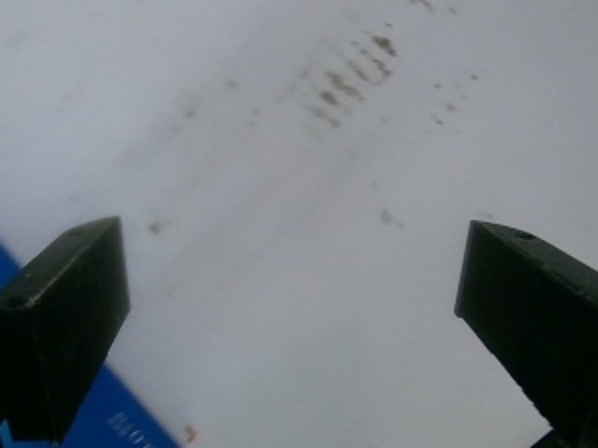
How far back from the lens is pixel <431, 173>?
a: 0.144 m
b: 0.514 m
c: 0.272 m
c: 0.272 m
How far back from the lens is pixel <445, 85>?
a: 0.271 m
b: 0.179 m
a: 0.271 m
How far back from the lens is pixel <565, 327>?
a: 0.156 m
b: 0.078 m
b: 0.078 m
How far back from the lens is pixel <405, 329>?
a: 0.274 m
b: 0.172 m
a: 0.274 m
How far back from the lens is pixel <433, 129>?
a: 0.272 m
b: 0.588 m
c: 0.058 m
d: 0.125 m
a: 0.272 m
